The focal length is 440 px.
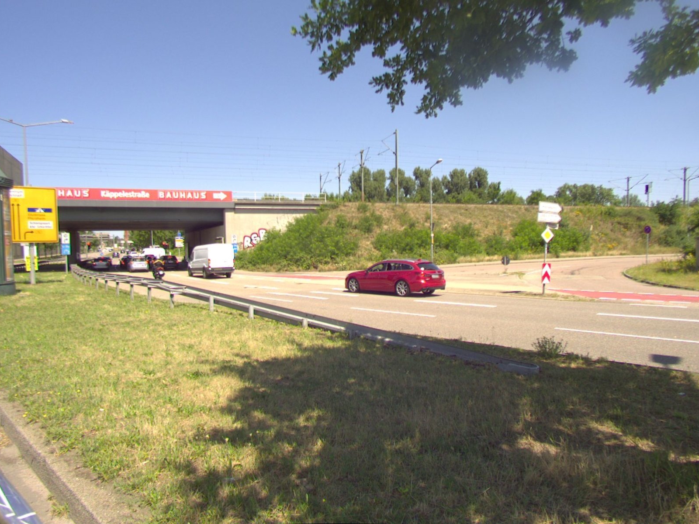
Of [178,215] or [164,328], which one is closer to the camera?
[164,328]

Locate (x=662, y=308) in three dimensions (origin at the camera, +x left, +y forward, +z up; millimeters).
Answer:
(-8776, 12485, -1280)

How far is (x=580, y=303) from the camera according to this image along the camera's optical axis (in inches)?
566

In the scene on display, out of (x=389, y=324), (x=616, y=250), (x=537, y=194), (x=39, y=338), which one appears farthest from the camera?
(x=537, y=194)

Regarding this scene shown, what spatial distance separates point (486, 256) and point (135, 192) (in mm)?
34508

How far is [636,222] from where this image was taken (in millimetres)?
57829

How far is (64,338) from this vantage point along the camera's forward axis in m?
7.32

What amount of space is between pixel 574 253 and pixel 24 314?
46274 mm

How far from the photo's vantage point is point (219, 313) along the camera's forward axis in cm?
1110

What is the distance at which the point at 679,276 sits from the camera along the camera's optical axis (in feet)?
78.3

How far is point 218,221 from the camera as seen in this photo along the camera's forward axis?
1814 inches

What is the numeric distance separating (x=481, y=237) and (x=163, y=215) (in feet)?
111

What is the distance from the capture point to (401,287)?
17148 millimetres

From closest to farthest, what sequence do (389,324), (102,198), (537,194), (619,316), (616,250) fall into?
1. (389,324)
2. (619,316)
3. (102,198)
4. (616,250)
5. (537,194)

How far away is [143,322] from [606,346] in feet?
30.0

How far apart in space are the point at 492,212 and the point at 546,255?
11188 millimetres

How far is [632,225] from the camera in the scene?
57156 millimetres

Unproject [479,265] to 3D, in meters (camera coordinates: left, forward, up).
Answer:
(-11.31, 38.38, -0.26)

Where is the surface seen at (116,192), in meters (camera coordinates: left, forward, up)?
(22.10, 40.72, 6.46)

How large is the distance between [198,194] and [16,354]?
130ft

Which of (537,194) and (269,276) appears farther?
(537,194)

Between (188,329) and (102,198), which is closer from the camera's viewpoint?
(188,329)

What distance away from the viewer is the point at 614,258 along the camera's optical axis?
4436cm
